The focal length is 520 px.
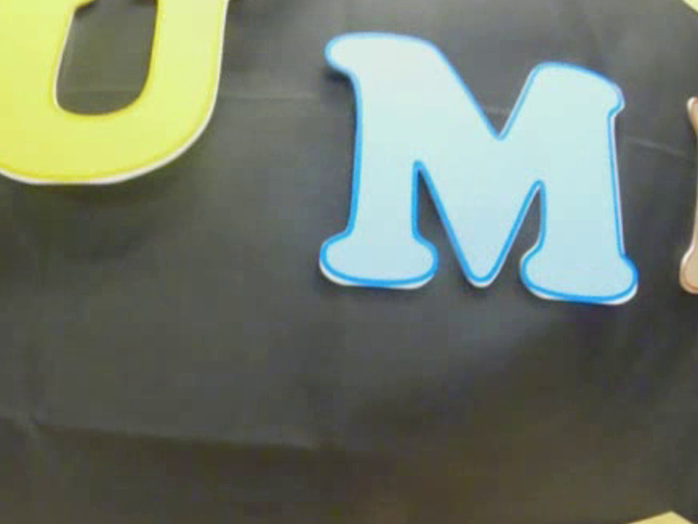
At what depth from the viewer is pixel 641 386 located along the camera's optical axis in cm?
58.7

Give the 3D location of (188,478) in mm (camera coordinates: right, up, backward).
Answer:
(-153, -245, -449)

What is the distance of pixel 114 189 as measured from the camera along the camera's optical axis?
456mm

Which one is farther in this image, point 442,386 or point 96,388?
point 442,386

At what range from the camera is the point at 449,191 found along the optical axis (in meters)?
0.50

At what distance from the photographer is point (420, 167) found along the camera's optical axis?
1.627 feet

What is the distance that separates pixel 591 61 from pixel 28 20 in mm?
701

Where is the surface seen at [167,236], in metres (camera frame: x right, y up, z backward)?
(-0.170, 0.030, -0.461)

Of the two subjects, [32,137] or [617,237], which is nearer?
[32,137]

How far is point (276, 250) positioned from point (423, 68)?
27.4 centimetres

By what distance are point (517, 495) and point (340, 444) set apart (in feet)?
0.85

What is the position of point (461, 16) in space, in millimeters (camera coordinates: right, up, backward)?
(155, 334, -548)

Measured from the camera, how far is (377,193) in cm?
48.5

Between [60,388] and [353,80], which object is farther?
[353,80]

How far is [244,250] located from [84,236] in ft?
0.52

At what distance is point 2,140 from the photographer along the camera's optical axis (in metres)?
0.45

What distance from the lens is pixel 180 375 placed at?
44.9cm

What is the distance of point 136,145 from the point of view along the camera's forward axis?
0.47 meters

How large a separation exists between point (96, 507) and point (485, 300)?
1.551ft

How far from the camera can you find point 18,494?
1.343 ft

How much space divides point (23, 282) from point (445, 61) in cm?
52.1
